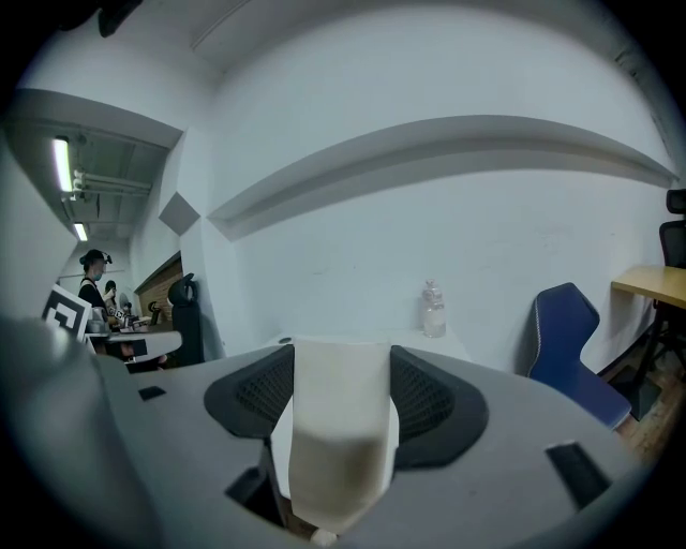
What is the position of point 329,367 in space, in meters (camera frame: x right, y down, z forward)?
(-0.008, 0.052, 0.079)

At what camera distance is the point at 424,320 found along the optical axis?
529 millimetres

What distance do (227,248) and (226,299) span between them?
0.304 meters

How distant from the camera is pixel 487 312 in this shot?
502 millimetres

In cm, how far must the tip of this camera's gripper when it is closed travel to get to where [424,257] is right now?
55.7

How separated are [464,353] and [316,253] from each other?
2.174 feet

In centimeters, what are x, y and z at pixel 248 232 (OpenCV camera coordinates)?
(-53.3, -21.6, 81.1)

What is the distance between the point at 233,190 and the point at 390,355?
34.57 inches

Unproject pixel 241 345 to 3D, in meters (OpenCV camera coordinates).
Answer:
(-0.610, 0.446, 0.821)

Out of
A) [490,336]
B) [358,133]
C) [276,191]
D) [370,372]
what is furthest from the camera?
[276,191]

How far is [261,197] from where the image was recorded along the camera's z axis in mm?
718

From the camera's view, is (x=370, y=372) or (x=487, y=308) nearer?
(x=370, y=372)

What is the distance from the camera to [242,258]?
0.843 meters

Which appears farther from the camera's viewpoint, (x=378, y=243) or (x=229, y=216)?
(x=229, y=216)

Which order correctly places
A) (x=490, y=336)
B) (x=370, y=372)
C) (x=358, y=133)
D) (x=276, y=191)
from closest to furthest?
(x=370, y=372) < (x=358, y=133) < (x=490, y=336) < (x=276, y=191)

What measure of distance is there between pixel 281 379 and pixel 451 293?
642mm

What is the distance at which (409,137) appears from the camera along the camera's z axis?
453 millimetres

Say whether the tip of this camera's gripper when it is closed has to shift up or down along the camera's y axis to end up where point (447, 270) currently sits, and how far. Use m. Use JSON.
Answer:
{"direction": "up", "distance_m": 0.054}

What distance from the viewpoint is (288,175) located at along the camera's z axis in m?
0.588

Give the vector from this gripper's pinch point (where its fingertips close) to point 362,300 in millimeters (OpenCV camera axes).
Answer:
(83, 69, 545)

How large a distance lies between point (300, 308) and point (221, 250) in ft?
1.918

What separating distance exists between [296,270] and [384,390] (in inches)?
27.64

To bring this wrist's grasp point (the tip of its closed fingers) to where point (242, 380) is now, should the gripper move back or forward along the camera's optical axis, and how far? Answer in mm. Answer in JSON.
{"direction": "back", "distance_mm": 60}

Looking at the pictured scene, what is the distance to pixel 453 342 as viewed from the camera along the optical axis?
0.461 metres

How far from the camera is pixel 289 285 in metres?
0.754

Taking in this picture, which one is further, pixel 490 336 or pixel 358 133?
pixel 490 336

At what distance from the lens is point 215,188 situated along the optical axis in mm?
669
